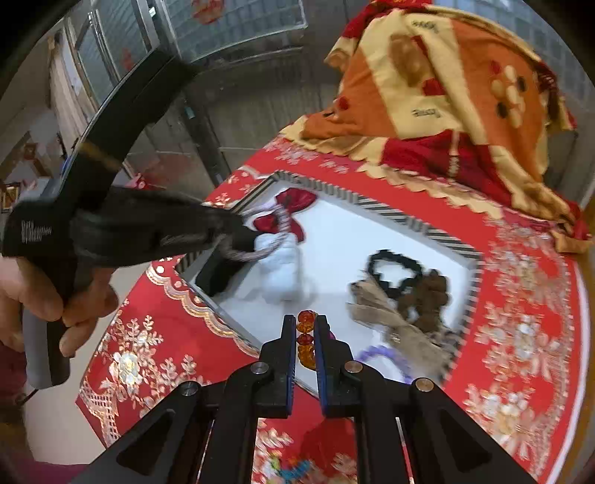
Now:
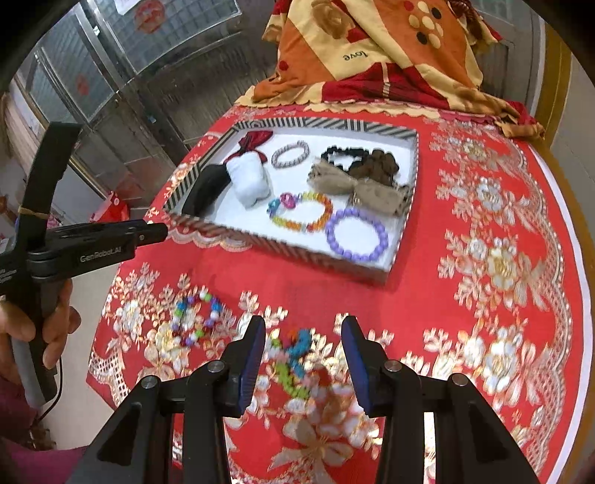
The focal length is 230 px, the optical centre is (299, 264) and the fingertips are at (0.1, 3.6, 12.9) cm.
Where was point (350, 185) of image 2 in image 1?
[394, 324]
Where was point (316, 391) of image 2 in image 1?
out of view
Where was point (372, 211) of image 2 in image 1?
[408, 357]
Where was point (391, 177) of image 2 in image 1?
[439, 313]
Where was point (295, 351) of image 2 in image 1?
[290, 475]
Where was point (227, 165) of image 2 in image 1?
[257, 239]
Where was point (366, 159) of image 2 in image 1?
[417, 283]
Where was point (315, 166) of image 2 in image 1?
[360, 286]
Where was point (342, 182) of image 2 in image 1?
[386, 318]
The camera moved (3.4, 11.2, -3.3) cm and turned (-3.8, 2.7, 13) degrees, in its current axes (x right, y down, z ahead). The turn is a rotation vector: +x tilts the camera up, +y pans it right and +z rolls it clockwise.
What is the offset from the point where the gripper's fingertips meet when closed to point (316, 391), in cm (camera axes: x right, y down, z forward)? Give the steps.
Match in image 1: out of view, so can't triangulate
Depth ≈ 18.2 cm
Right of the camera ≈ 1.5 cm
Down from the camera ≈ 11.3 cm
Offset = (right, down, depth) − fingertips = (1.5, 11.3, 18.2) − (0.1, 3.6, 12.9) = (1.4, 7.7, 5.3) cm
Is that point where the fingertips would close? no
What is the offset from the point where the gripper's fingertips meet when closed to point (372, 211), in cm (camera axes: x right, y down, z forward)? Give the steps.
Match in image 1: (408, 357)
Lens distortion: too large to triangulate
Depth ≈ 23.8 cm
Right of the camera ≈ 8.0 cm
Down from the camera ≈ -5.8 cm
Offset = (right, down, depth) − fingertips = (8.0, -5.8, 23.8) − (0.1, 3.6, 12.9) = (7.9, -9.4, 10.9) cm
Is that point where the fingertips would close? no
